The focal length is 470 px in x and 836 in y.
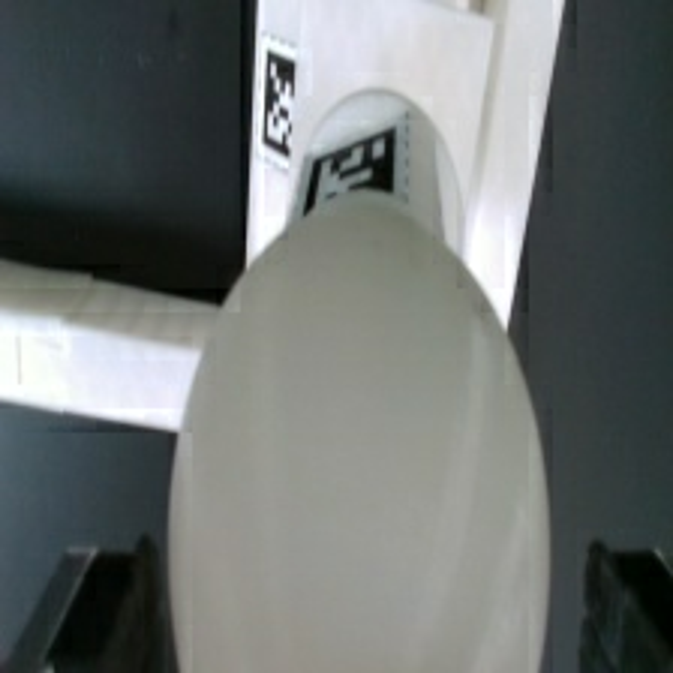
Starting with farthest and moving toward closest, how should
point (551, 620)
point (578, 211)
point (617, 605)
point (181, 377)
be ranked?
point (551, 620), point (578, 211), point (181, 377), point (617, 605)

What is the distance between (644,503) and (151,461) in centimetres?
25.0

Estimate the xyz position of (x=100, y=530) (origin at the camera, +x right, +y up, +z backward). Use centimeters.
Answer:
(-11.4, -5.3, -22.6)

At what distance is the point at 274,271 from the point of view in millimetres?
89

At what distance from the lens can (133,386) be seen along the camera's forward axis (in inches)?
7.39

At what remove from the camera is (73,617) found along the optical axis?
7.0 cm

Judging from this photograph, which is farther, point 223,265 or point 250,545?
point 223,265

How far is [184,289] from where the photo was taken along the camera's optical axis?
0.669ft

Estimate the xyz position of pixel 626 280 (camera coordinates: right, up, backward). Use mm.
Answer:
(133, 13, -222)

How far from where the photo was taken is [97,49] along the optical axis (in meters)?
0.182

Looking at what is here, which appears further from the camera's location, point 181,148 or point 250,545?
point 181,148

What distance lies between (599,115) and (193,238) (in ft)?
0.576

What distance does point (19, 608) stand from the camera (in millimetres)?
231

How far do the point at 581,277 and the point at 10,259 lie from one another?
248mm

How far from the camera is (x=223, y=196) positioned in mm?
197

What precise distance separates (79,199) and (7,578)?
11.6cm

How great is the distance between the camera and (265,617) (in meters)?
0.078

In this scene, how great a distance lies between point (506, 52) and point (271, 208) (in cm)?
9.3

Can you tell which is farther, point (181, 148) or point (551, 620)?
point (551, 620)

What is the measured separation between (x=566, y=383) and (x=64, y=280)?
0.740 ft

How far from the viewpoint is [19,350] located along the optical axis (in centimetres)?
18.3

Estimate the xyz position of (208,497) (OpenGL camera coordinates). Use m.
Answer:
(-0.023, -0.016, -0.083)

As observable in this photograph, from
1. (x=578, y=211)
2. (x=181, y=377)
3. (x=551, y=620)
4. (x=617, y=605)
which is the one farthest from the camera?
(x=551, y=620)
